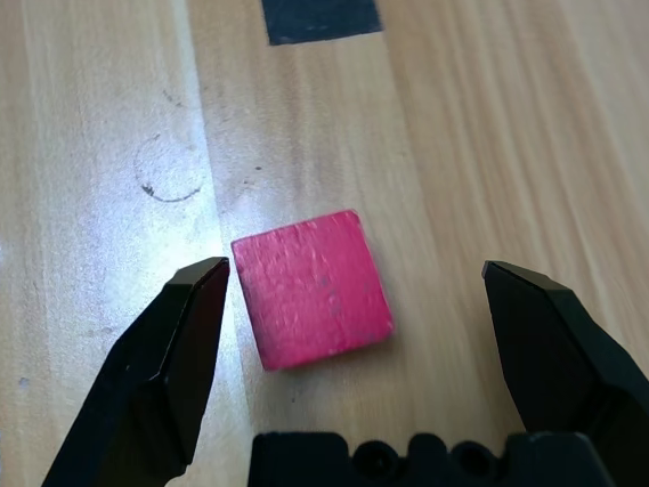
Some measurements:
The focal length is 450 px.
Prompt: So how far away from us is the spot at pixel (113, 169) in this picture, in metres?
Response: 0.183 metres

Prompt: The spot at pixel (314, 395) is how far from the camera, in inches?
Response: 6.6 inches

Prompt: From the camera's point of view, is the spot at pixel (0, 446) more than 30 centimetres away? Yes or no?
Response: no

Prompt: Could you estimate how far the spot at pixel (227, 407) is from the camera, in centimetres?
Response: 16.5 centimetres

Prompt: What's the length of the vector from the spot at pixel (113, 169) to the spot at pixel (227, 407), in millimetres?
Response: 106 millimetres

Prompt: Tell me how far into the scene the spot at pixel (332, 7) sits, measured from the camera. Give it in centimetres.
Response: 20.3 centimetres

